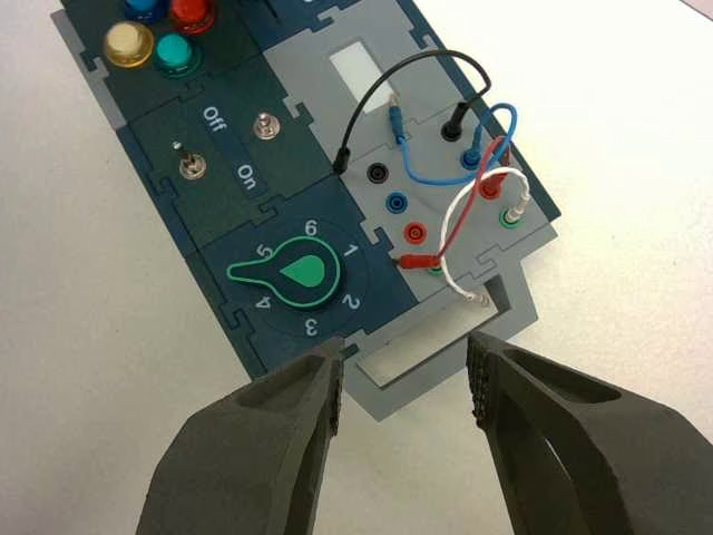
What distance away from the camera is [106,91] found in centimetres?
31.8

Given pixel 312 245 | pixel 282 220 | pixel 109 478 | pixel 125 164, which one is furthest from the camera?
pixel 125 164

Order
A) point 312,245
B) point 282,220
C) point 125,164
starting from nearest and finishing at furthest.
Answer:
point 312,245, point 282,220, point 125,164

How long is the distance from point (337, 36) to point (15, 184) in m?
0.294

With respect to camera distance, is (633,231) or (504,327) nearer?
(504,327)

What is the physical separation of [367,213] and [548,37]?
0.869ft

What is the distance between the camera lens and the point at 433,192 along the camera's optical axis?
30.0 cm

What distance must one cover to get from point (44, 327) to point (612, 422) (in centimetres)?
41.8

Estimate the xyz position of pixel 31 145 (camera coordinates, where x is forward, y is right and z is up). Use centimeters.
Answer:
(40.7, -27.2, 10.3)

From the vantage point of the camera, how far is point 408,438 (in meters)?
0.358

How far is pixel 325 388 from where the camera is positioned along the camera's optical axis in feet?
0.338

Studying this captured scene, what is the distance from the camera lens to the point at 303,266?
0.894 feet

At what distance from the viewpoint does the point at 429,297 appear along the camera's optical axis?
0.289m

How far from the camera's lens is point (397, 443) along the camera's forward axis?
358mm

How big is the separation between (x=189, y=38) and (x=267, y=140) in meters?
0.092

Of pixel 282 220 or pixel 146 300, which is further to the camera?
pixel 146 300

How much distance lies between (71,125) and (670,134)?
512 millimetres

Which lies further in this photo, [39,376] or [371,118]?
[39,376]

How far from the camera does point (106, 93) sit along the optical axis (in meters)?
0.318

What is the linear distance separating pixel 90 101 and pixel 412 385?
1.183 feet

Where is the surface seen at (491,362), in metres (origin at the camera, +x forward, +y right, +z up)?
(0.115, 0.033, -0.023)

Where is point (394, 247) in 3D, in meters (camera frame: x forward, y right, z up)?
(0.295, 0.024, 0.012)

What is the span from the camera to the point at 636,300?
0.372 meters
